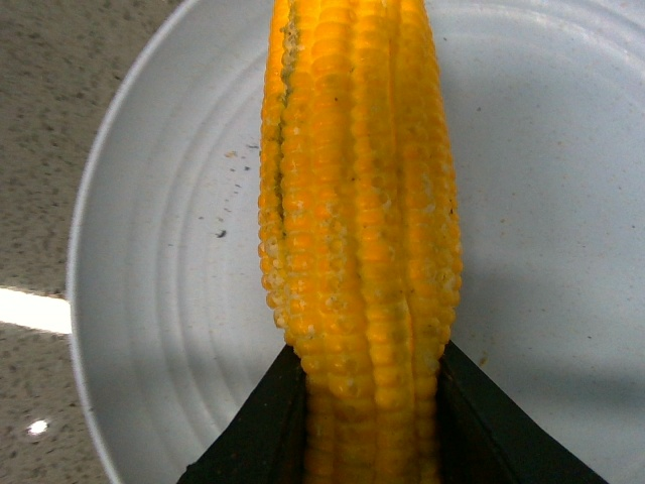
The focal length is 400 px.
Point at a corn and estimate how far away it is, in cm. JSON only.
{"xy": [359, 249], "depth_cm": 7.7}
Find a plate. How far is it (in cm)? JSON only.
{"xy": [175, 340], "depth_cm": 13.0}
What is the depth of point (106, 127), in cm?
11.5
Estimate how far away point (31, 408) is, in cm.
15.0
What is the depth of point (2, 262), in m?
0.155
